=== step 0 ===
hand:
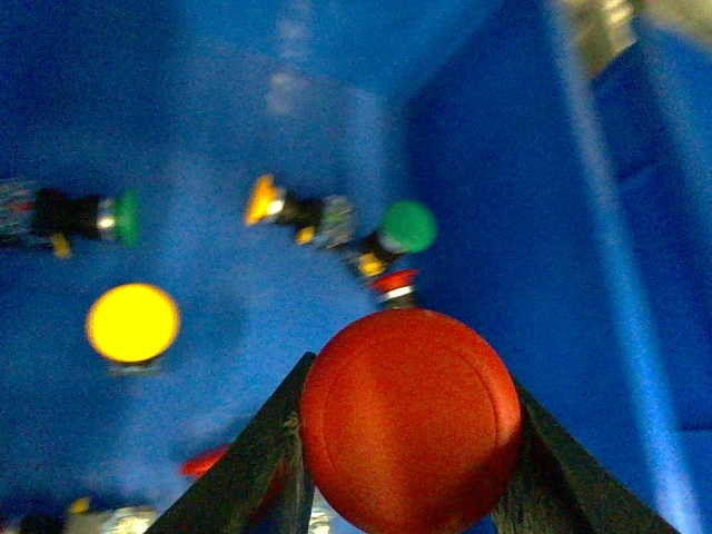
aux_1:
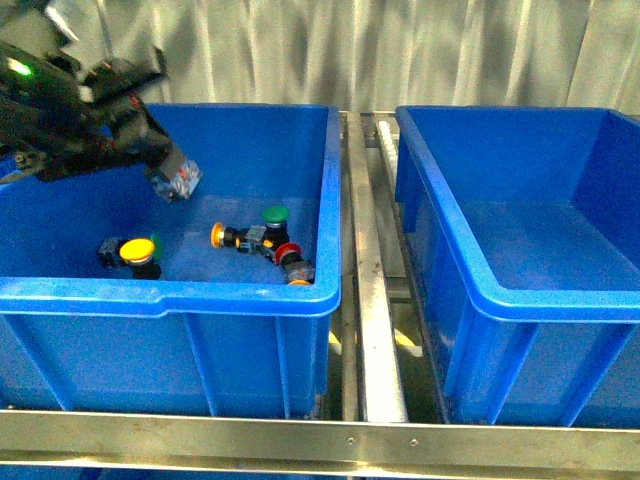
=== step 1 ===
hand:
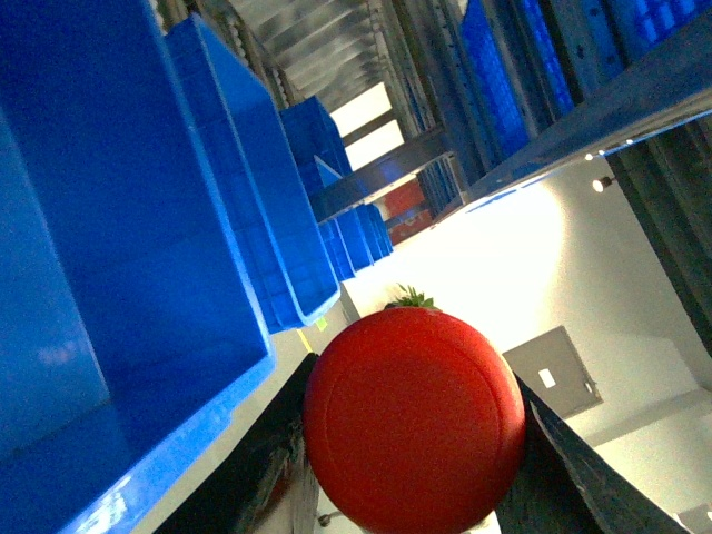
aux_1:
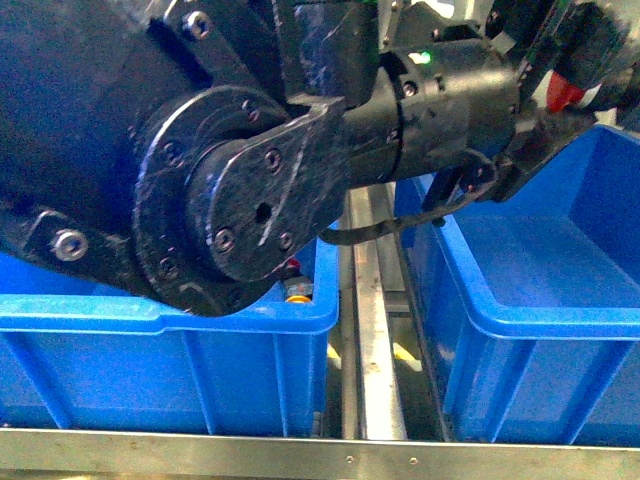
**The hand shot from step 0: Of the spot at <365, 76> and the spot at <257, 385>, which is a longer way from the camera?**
The spot at <365, 76> is the more distant one.

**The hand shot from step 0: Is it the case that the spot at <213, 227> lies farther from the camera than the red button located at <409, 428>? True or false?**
true

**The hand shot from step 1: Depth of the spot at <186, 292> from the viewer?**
Roughly 40.2 cm.

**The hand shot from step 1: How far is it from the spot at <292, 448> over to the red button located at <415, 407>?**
Roughly 2.1 cm.

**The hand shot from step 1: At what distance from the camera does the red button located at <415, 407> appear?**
About 7.4 cm.

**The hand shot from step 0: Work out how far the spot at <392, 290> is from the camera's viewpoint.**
Roughly 32.3 cm.

